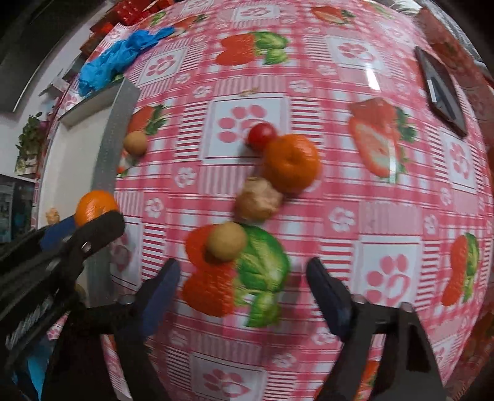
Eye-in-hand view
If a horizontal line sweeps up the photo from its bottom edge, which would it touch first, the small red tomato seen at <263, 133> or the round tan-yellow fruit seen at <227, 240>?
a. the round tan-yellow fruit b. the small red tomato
a.
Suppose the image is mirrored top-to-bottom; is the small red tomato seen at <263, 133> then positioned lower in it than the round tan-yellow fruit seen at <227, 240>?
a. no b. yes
b.
